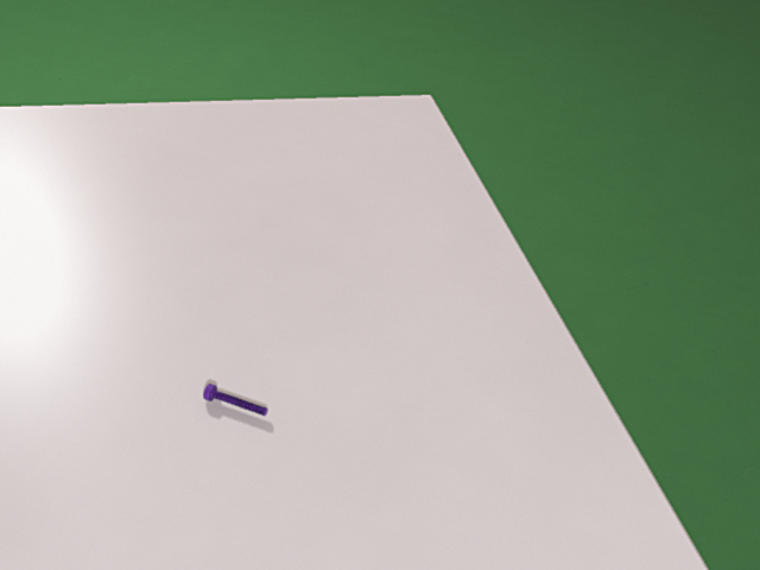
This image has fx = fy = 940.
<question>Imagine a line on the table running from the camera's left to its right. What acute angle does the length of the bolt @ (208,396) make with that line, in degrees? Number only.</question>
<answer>22</answer>
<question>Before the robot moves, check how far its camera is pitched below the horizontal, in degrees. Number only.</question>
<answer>37</answer>
